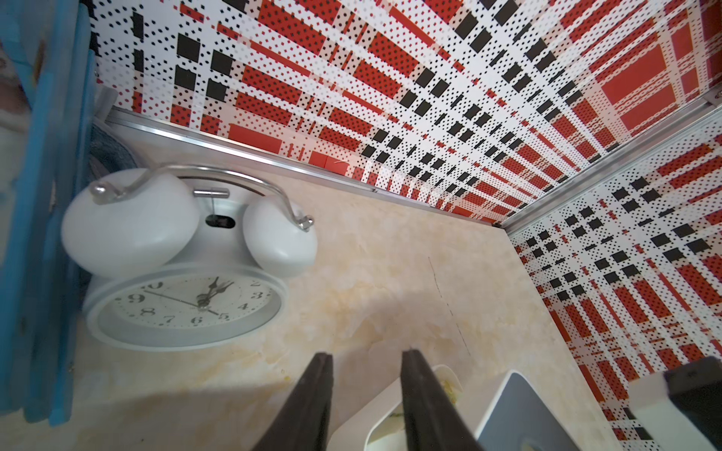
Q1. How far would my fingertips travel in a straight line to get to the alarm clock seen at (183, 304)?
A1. Roughly 5.2 in

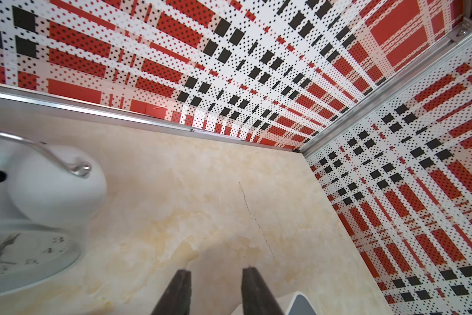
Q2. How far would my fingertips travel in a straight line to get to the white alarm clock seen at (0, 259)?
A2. Roughly 5.7 in

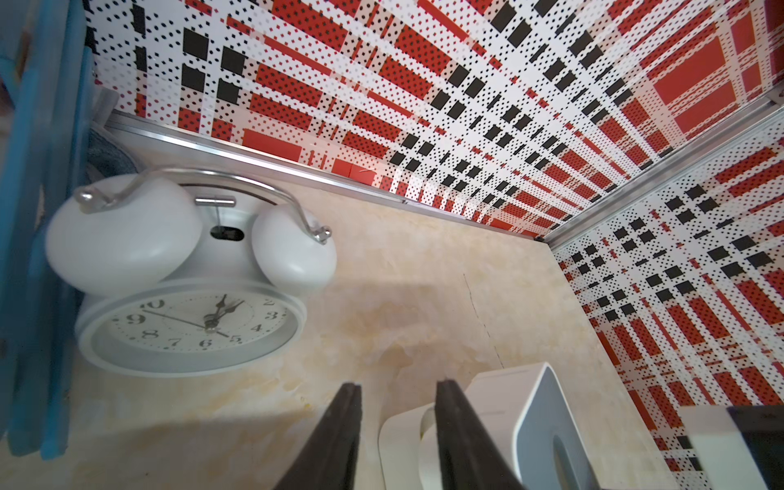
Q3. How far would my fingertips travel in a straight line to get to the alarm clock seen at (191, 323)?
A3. Roughly 4.7 in

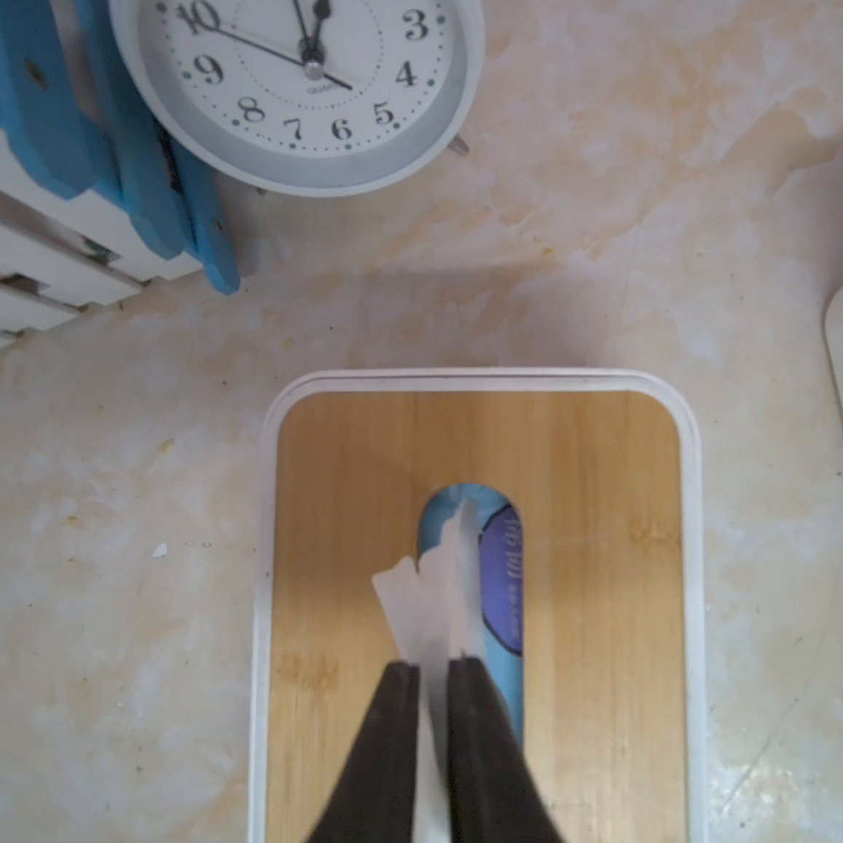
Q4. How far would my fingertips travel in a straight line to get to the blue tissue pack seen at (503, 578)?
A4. Roughly 1.7 in

